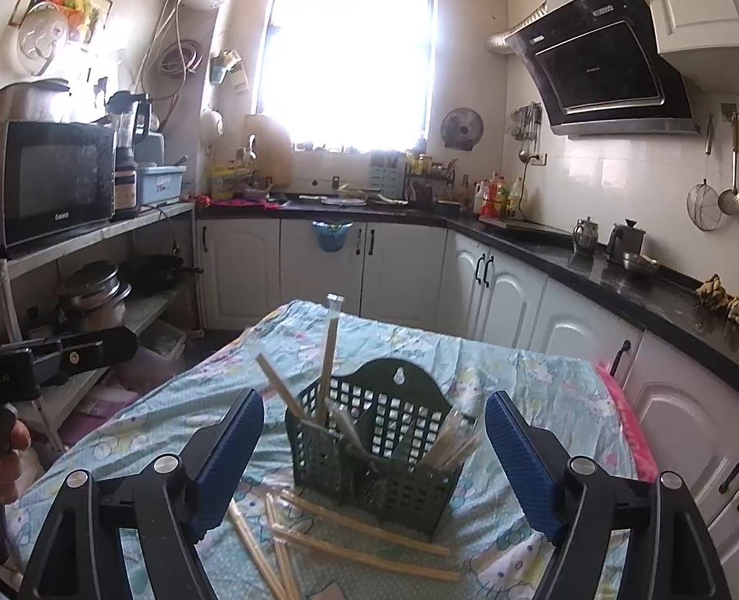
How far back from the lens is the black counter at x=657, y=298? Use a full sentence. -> From where the picture was taken, the black counter at x=657, y=298 is about 0.614 m away.
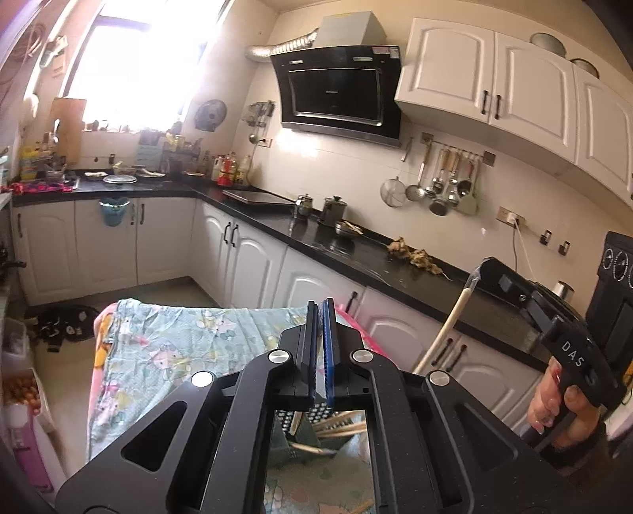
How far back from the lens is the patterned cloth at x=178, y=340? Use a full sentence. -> From where the picture was taken, the patterned cloth at x=178, y=340 is about 0.507 m away.
